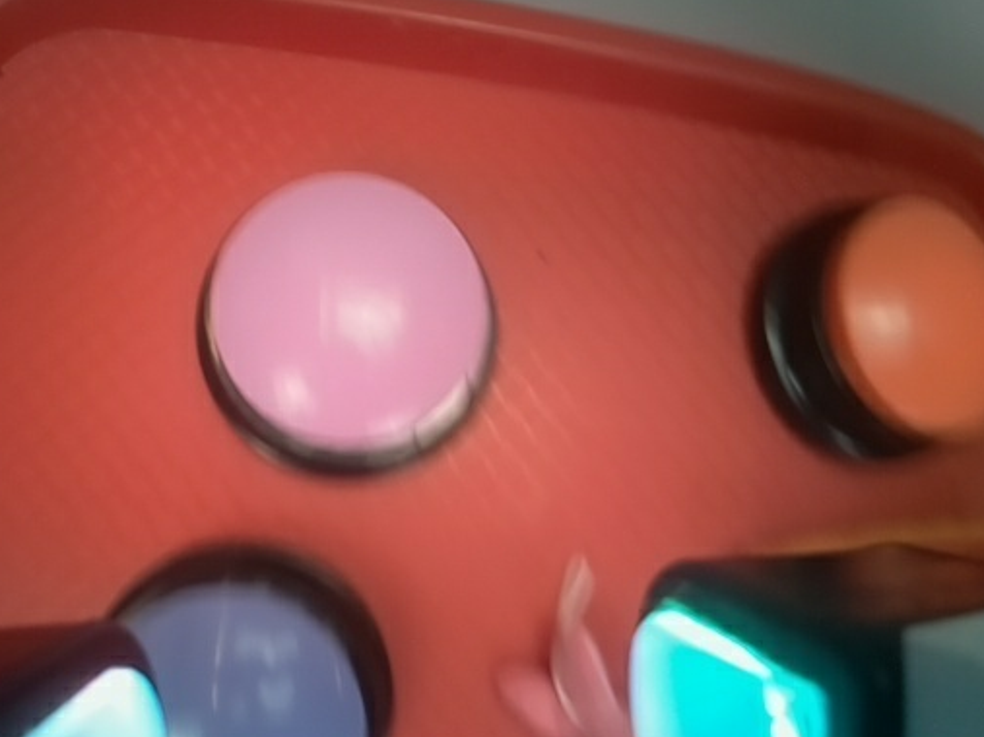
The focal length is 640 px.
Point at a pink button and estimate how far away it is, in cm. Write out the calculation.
Position in the image: (348, 305)
Edge pixels: (204, 320), (492, 320)
Apparent size = 492 - 204 = 288 px
True size ≈ 7.3 cm
Depth = focal length · true size / apparent size = 640 · 7.3 / 288 = 16.2 cm
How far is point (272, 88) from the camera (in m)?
0.198
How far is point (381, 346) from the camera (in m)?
0.161
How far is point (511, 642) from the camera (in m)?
0.191
